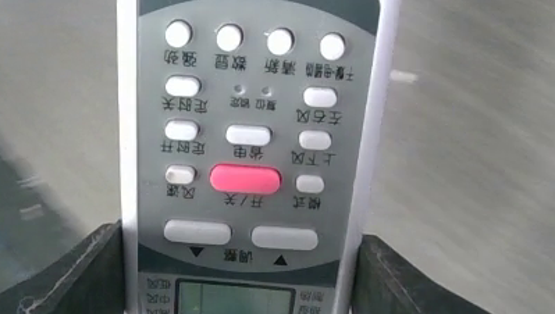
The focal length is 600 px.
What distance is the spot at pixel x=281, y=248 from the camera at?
~12.9 cm

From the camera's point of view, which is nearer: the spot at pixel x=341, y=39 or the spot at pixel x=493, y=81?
The spot at pixel x=341, y=39

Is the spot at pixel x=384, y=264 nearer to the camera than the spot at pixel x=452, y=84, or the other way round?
The spot at pixel x=384, y=264

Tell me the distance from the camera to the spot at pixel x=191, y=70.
~11.6 cm

